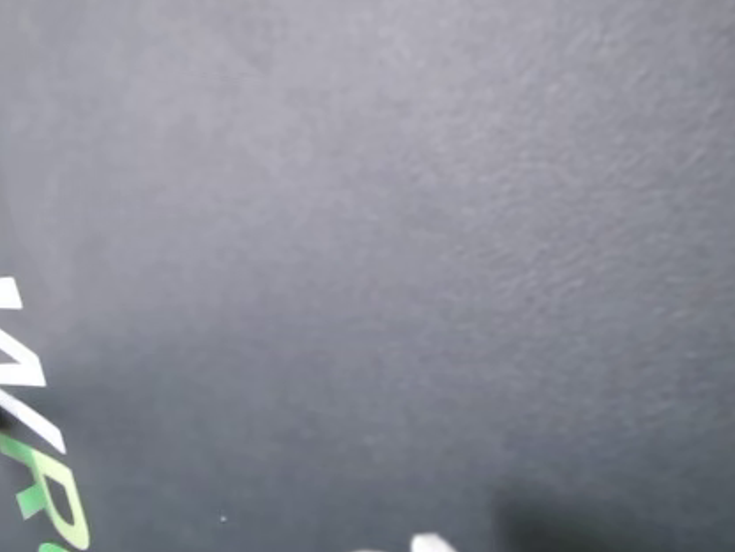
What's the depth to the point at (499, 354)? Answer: 83 mm
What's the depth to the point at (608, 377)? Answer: 76 mm
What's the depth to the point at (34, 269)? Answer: 138 mm
